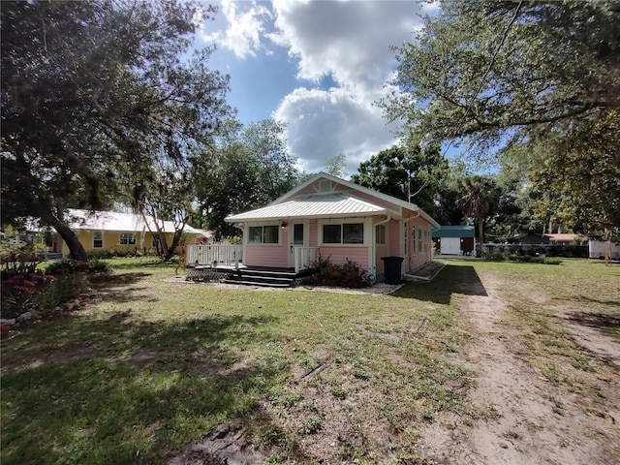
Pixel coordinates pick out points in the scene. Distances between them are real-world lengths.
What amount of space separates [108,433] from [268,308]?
15.2ft

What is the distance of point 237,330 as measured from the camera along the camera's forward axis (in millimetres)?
5340

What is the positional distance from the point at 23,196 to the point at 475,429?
6371 mm

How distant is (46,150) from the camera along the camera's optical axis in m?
4.58

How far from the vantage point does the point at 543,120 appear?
6.31m

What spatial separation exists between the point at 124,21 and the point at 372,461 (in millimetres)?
7164

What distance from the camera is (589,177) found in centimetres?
805

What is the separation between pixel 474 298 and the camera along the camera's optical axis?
8.73m

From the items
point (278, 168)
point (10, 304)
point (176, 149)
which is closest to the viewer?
point (10, 304)

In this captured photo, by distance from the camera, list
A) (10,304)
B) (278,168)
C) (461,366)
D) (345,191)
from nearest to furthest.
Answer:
(461,366)
(10,304)
(345,191)
(278,168)

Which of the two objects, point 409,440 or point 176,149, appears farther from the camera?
point 176,149

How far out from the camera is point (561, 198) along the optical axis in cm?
1242

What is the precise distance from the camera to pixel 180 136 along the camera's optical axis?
25.3 ft

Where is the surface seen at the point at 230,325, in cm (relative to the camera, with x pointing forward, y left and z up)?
(573, 155, -180)

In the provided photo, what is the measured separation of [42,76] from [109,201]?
6.81m

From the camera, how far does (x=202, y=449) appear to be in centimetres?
232

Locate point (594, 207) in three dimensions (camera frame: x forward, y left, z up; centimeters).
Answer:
(841, -811, 70)

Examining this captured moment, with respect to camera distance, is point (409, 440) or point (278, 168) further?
point (278, 168)

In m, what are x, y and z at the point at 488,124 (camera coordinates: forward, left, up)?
(6.57, -3.99, 2.41)

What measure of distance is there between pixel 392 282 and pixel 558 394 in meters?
7.77

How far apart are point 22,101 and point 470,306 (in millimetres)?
9761

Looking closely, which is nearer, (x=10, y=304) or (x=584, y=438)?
(x=584, y=438)

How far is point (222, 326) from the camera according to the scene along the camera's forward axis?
561 centimetres
